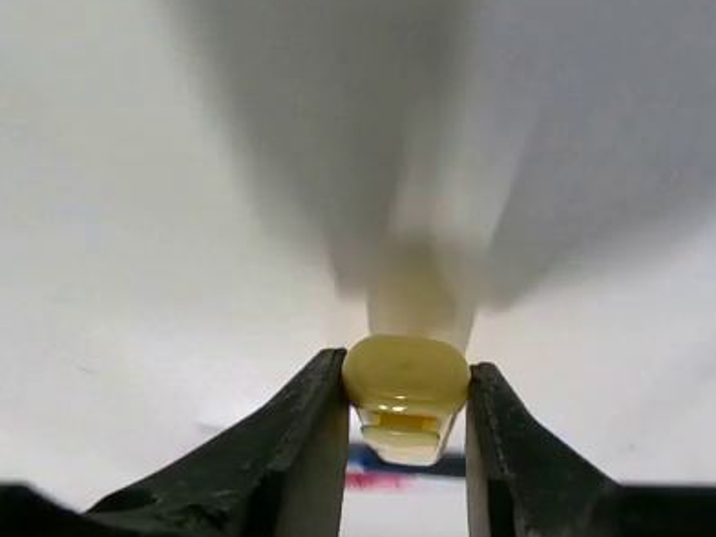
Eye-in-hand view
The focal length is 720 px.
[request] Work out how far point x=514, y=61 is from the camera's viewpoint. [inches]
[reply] Around 3.8 in.
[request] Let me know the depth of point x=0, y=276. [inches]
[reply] Around 7.1 in.
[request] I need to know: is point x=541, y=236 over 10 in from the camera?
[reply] No.
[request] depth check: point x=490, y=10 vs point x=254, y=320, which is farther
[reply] Point x=254, y=320.
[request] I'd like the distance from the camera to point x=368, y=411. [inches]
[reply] Around 5.2 in.
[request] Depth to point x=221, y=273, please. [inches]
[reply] Around 6.5 in.
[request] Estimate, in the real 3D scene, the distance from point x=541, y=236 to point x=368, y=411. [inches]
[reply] Around 1.8 in.
